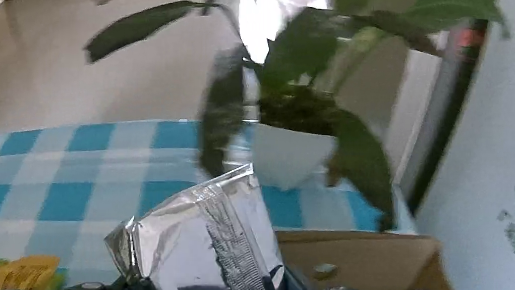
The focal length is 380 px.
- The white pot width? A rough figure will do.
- roughly 73 millimetres
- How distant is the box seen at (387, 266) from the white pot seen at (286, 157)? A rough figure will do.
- roughly 144 millimetres
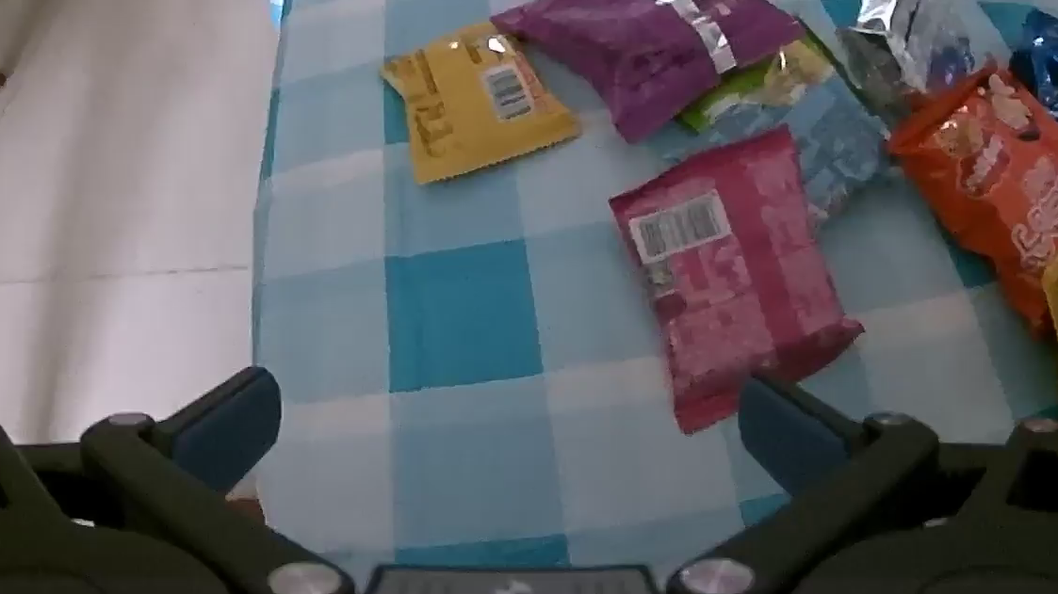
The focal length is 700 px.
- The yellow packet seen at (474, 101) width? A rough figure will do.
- roughly 58 millimetres
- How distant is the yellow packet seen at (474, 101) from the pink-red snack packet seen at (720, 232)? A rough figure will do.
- roughly 117 millimetres
